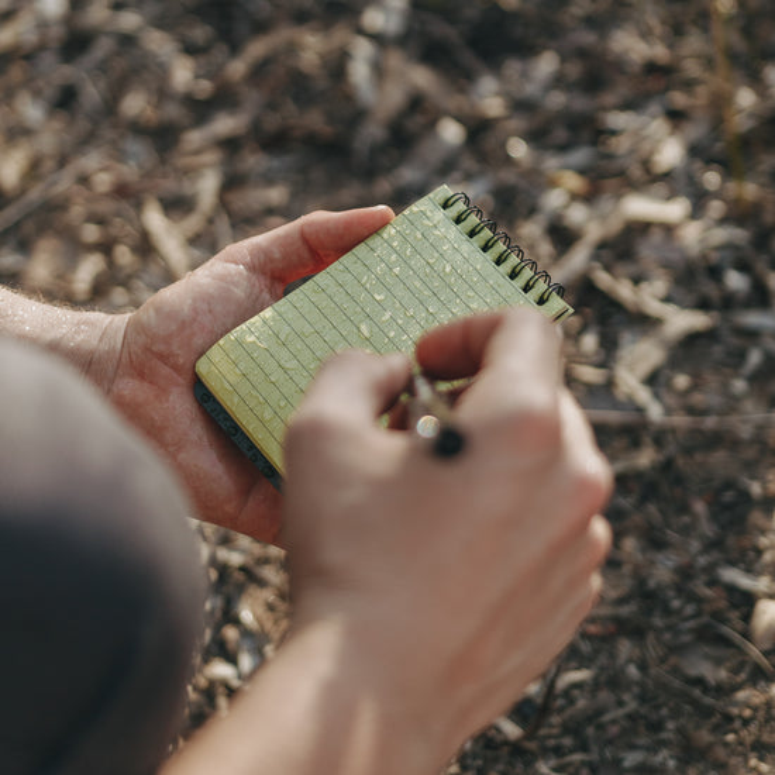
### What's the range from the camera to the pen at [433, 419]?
0.353 m.

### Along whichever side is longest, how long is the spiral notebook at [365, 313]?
0.131 m.

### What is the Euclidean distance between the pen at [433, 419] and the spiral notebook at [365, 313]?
0.112 m.

